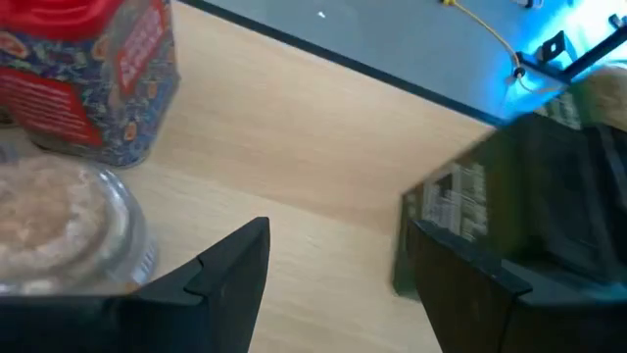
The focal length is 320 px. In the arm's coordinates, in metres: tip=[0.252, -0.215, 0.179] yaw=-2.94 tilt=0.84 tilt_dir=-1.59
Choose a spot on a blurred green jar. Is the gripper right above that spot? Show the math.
Blurred green jar: pixel (535, 212)
Going straight down, the gripper lands at: (311, 256)
Error right in the picture ≈ 0.048 m
Error up in the picture ≈ -0.001 m
Picture right, in the arm's axes = (cos(yaw), sin(yaw)) = (cos(-2.94), sin(-2.94)) = (-0.980, -0.200)
Picture up, in the arm's axes = (-sin(yaw), cos(yaw)) = (0.200, -0.980)
Move = error right × picture right + error up × picture up = 0.048 × (-0.980, -0.200) + (-0.001) × (0.200, -0.980) = (-0.047, -0.009) m
New position = tip + move = (0.252, -0.215) + (-0.047, -0.009) = (0.205, -0.224) m
Distance to move = √((-0.047)² + (-0.009)²) = 0.048 m
Lined up (within 0.02 m)? 0.048 ≥ 0.02, so no
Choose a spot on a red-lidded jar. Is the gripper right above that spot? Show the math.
Red-lidded jar: pixel (91, 73)
Going straight down, the gripper lands at: (311, 256)
Error right in the picture ≈ -0.081 m
Error up in the picture ≈ 0.036 m
Picture right, in the arm's axes = (cos(yaw), sin(yaw)) = (cos(-2.94), sin(-2.94)) = (-0.980, -0.200)
Picture up, in the arm's axes = (-sin(yaw), cos(yaw)) = (0.200, -0.980)
Move = error right × picture right + error up × picture up = -0.081 × (-0.980, -0.200) + 0.036 × (0.200, -0.980) = (0.087, -0.019) m
New position = tip + move = (0.252, -0.215) + (0.087, -0.019) = (0.339, -0.234) m
Distance to move = √(0.087² + (-0.019)²) = 0.089 m
Lined up (within 0.02 m)? 0.089 ≥ 0.02, so no
